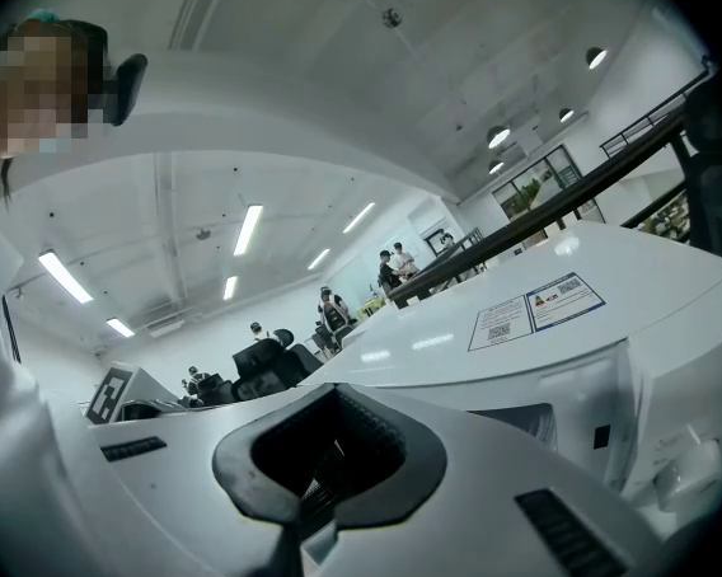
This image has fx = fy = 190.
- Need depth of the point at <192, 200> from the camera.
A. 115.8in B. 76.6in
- B
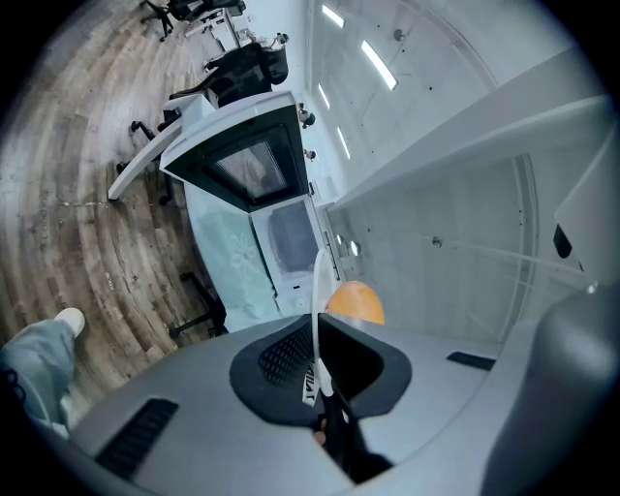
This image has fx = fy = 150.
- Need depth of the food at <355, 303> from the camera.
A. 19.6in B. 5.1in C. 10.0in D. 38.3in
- B
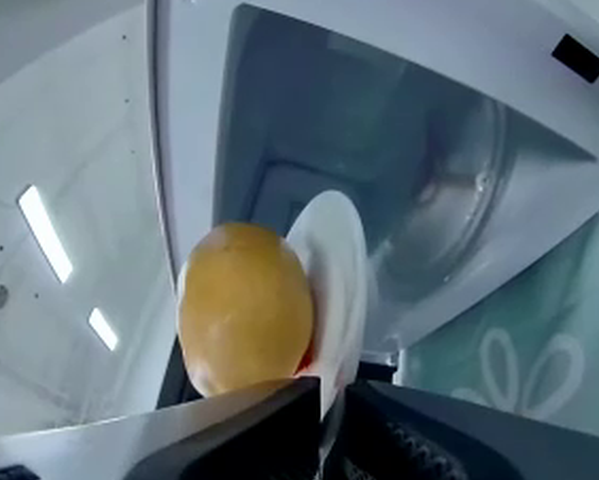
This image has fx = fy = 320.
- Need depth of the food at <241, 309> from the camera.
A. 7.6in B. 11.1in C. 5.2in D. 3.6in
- C
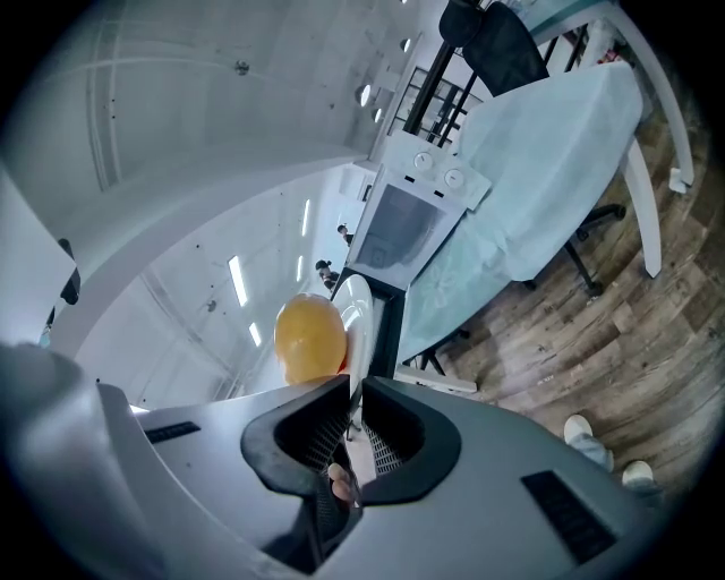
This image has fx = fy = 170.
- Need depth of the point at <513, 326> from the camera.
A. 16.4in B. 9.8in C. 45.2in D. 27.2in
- D
